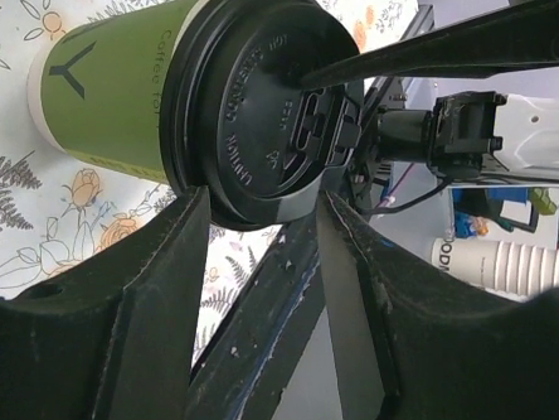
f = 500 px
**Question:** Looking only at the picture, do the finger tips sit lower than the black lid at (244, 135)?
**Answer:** Yes

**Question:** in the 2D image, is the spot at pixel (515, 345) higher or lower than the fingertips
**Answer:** Lower

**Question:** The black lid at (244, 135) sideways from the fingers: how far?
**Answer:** Left 6 mm

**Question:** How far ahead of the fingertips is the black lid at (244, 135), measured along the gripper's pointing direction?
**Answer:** About 19 mm

